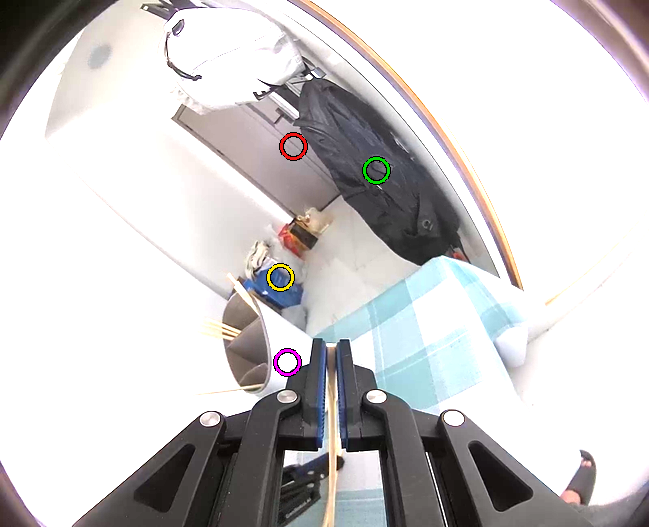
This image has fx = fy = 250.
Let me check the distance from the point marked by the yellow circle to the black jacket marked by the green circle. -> 126.3 cm
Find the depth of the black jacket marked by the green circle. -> 39.3 cm
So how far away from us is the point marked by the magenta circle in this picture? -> 27.6 cm
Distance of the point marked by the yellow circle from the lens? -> 157.8 cm
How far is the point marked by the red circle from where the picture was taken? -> 220.3 cm
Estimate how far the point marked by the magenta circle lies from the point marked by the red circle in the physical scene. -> 242.2 cm
